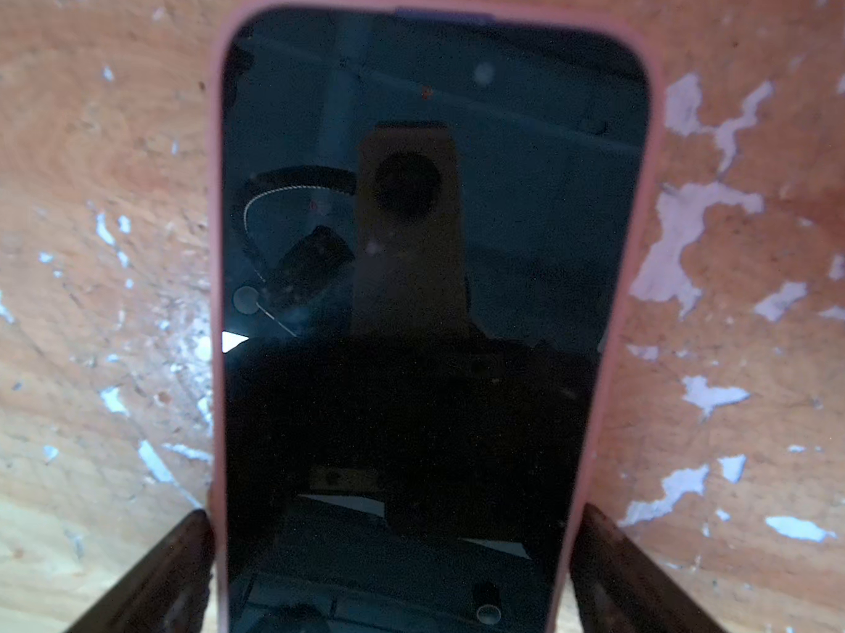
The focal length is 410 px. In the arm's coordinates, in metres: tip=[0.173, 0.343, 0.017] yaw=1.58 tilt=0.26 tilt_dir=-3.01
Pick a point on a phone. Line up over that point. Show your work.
Phone: at (424, 317)
Spot straight below the gripper: (397, 530)
Error right in the picture ≈ 0.005 m
Error up in the picture ≈ 0.048 m
Picture right, in the arm's axes = (cos(yaw), sin(yaw)) = (cos(1.58), sin(1.58)) = (-0.009, 1.000)
Picture up, in the arm's axes = (-sin(yaw), cos(yaw)) = (-1.000, -0.009)
Move = error right × picture right + error up × picture up = 0.005 × (-0.009, 1.000) + 0.048 × (-1.000, -0.009) = (-0.048, 0.005) m
Goal = tip + move = (0.173, 0.343) + (-0.048, 0.005) = (0.125, 0.348) m
Length of the move = √((-0.048)² + 0.005²) = 0.048 m
Lined up already (within 0.02 m)? 0.048 ≥ 0.02, so no
